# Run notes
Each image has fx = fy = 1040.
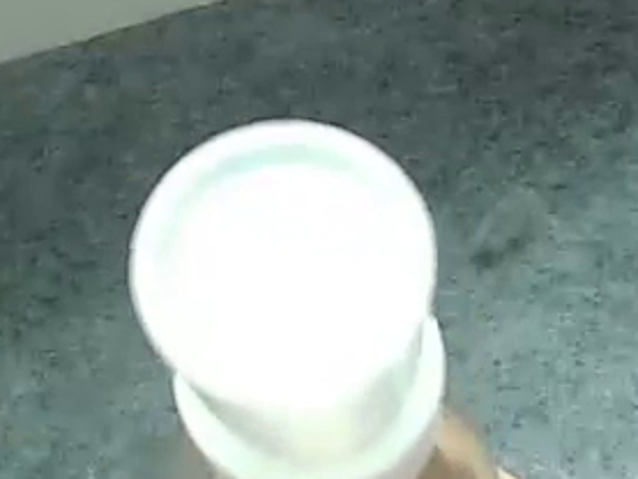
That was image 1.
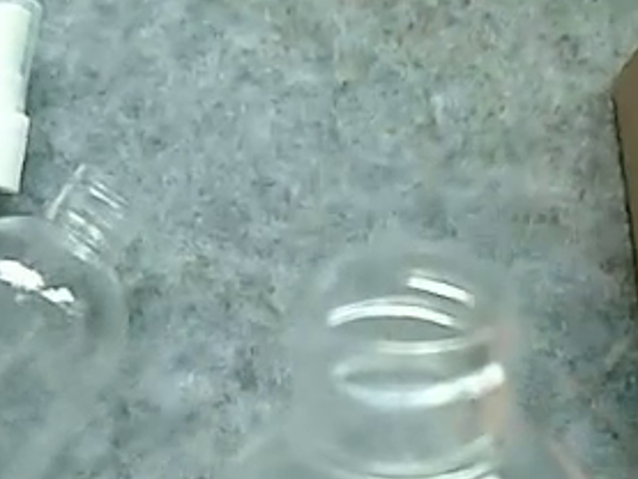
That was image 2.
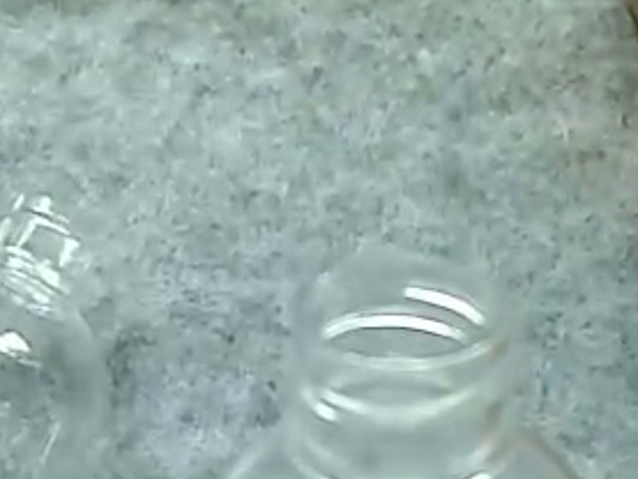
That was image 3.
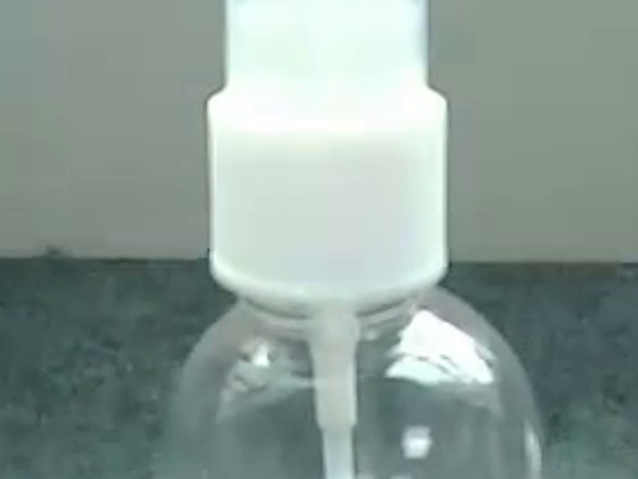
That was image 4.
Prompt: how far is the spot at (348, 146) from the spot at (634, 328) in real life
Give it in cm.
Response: 32.5

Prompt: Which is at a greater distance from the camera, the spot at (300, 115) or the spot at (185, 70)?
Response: spot at (185, 70)

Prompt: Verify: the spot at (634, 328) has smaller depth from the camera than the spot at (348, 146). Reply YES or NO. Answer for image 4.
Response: NO.

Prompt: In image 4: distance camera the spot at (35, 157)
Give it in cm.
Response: 37.9

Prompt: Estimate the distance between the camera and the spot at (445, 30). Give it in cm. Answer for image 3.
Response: 21.5

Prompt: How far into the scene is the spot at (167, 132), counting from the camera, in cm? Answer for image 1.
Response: 28.2

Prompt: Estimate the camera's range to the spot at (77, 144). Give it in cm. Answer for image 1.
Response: 28.0

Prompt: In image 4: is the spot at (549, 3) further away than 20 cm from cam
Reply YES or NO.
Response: YES.

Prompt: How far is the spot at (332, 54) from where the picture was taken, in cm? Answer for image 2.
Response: 24.8

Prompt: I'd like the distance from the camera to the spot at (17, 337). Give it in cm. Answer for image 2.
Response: 22.7

